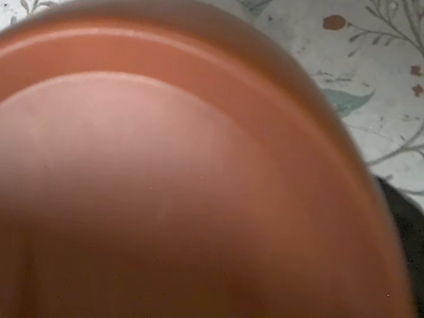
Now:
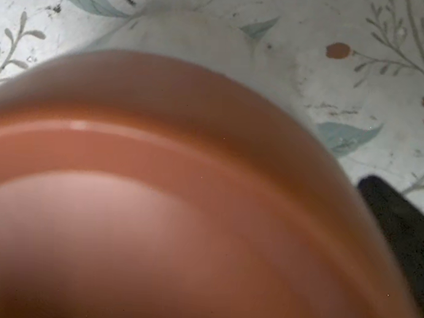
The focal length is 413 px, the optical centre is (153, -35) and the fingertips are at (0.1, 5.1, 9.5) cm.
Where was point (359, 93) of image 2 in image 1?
[353, 61]
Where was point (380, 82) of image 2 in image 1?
[373, 52]
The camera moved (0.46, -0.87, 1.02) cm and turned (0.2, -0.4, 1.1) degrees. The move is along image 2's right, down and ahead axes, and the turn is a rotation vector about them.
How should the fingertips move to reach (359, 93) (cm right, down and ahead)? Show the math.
Same point in image 1: (353, 61)
Lens distortion: small
Corrected for the turn = (353, 61) rotated by (-0.2, 0.4, -1.1) degrees = (359, 59)
Parallax in y = 59 - 93 = -34 px
Pixels from centre = 59 - (-35) = 94 px
Depth = (focal length * move down - pixels from centre * move ahead) / parallax = (413 * (-0.87) - 94 * 1.02) / (-34) = (-359.31 - 95.88) / (-34) = -455.19 / (-34) = 13.4 cm
Right of the camera ≈ 6.7 cm
Down from the camera ≈ 3.9 cm
Offset = (right, down, depth) - fingertips = (6.7, 3.9, 13.4) - (0.1, 5.1, 9.5) = (6.6, -1.2, 3.9) cm
If I closed now, would that point be between the fingertips? no
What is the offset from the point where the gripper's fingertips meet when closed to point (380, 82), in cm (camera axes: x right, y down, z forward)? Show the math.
Same point in image 1: (373, 52)
Lens distortion: small
Corrected for the turn = (373, 52) rotated by (-0.2, 0.4, -1.1) degrees = (379, 50)
Parallax in y = 50 - 82 = -32 px
Pixels from centre = 50 - (-35) = 85 px
Depth = (focal length * move down - pixels from centre * move ahead) / parallax = (413 * (-0.87) - 85 * 1.02) / (-32) = (-359.31 - 86.7) / (-32) = -446.01 / (-32) = 13.9 cm
Right of the camera ≈ 7.7 cm
Down from the camera ≈ 3.7 cm
Offset = (right, down, depth) - fingertips = (7.7, 3.7, 13.9) - (0.1, 5.1, 9.5) = (7.6, -1.4, 4.4) cm
If I closed now, would that point be between the fingertips? no
